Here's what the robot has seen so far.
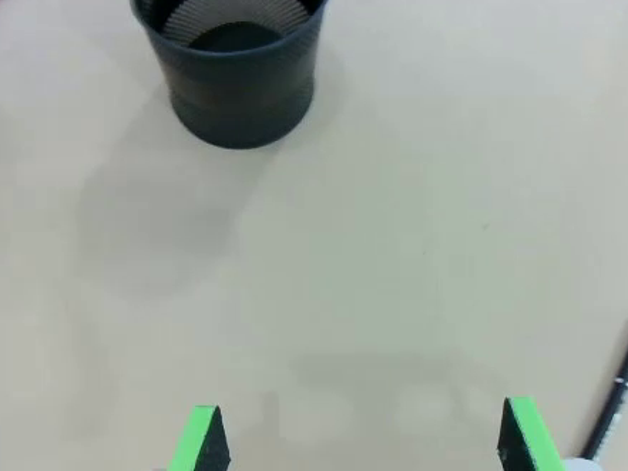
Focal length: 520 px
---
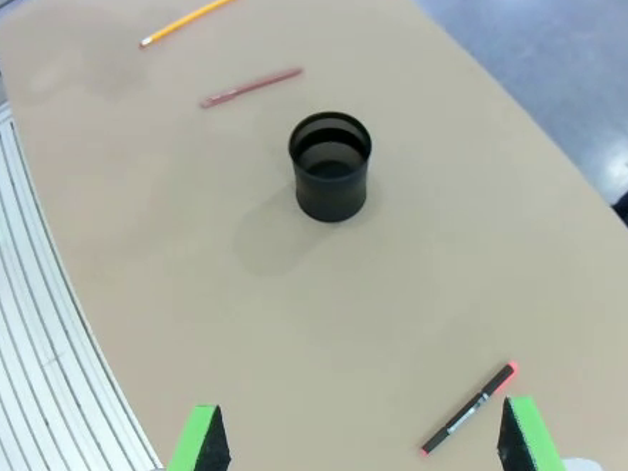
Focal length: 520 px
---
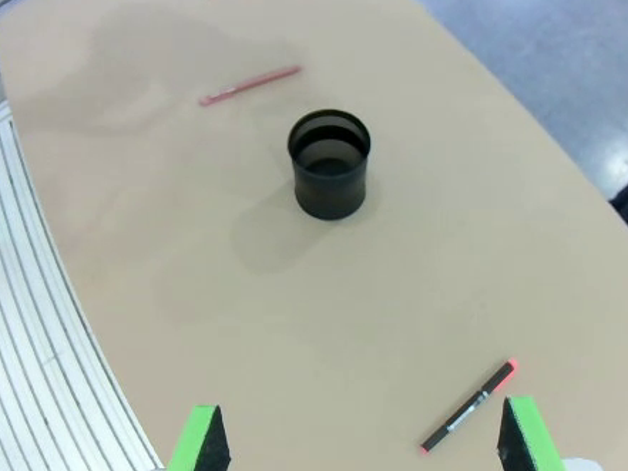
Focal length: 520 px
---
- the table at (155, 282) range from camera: 56.4 centimeters.
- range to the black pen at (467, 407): 48.4 centimeters.
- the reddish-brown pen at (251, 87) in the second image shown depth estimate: 66.8 centimeters.
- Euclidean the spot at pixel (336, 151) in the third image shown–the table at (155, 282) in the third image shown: 24.9 centimeters.
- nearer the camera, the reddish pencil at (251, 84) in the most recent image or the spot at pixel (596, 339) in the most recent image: The spot at pixel (596, 339) in the most recent image.
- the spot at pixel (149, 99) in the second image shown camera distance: 67.2 centimeters.
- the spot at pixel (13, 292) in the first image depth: 25.5 centimeters.
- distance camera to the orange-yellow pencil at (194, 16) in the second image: 72.9 centimeters.
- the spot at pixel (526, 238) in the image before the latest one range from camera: 56.7 centimeters.
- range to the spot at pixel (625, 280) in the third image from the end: 28.0 centimeters.
